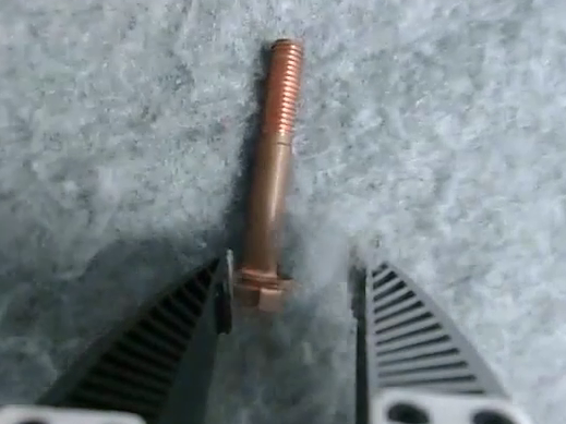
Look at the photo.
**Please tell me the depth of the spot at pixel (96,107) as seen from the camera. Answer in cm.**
12.7 cm.

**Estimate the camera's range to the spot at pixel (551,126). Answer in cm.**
14.9 cm.

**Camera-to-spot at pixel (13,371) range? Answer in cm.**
12.6 cm.

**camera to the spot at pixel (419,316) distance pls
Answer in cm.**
10.3 cm.

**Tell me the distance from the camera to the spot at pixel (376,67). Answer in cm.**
13.9 cm.

